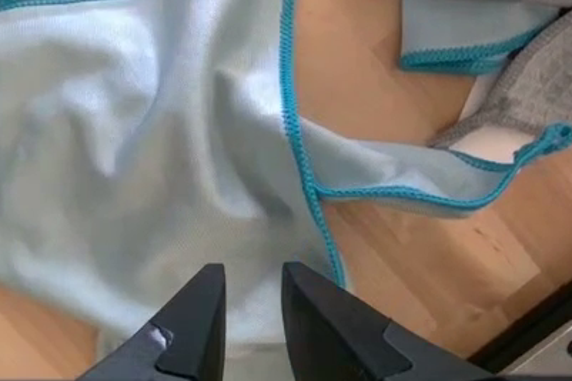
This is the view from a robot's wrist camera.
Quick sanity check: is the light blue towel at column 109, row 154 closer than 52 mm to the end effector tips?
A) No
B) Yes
A) No
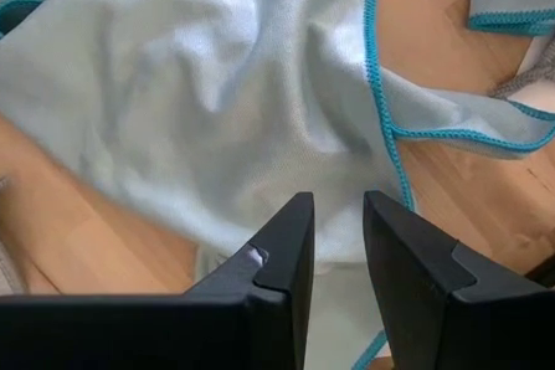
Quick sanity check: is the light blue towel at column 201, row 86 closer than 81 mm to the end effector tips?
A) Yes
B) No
B) No
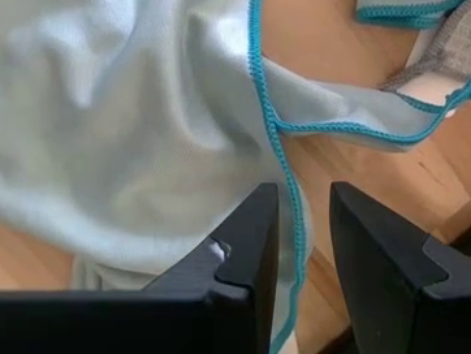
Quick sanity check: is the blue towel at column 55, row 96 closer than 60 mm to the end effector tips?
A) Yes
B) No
B) No
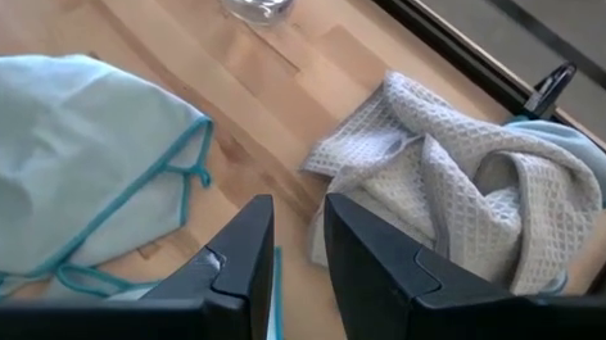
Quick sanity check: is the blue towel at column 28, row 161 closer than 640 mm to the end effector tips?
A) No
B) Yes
B) Yes
